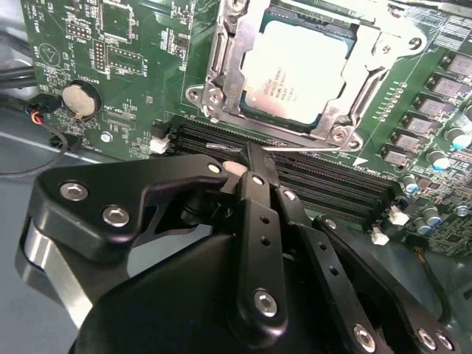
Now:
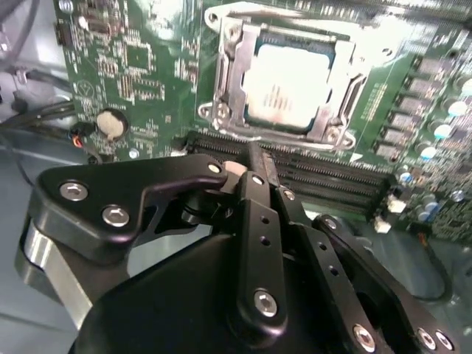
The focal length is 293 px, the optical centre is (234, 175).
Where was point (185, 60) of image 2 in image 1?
[174, 30]
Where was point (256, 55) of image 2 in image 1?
[261, 33]
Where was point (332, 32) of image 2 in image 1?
[355, 12]
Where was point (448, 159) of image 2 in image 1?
[459, 171]
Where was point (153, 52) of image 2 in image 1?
[136, 17]
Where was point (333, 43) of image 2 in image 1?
[355, 26]
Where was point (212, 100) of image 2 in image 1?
[203, 82]
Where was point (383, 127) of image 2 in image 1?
[396, 130]
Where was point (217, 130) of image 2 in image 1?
[207, 118]
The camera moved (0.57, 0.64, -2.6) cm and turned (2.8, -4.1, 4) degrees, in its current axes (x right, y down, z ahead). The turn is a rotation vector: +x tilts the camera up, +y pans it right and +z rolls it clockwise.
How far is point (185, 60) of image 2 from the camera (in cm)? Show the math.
In image 1: (174, 30)
Lens distortion: small
With the camera's turn undone = (174, 30) rotated by (-2.8, 4.1, -4) degrees = (188, 53)
Shift in y = 53 - 60 = -7 px, too small to triangulate
Depth by eye: about 17.6 cm
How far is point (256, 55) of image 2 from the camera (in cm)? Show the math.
In image 1: (261, 33)
Lens distortion: small
With the camera's turn undone = (261, 33) rotated by (-2.8, 4.1, -4) degrees = (272, 47)
Shift in x = 272 - 256 = 16 px
Pixels from centre = 272 - 234 = 38 px
Depth = (focal length * move right - pixels from centre * move ahead) / shift = (293 * 0.57 - 38 * (-2.6)) / 16 = (167.01 - (-98.8)) / 16 = 265.81 / 16 = 16.6 cm
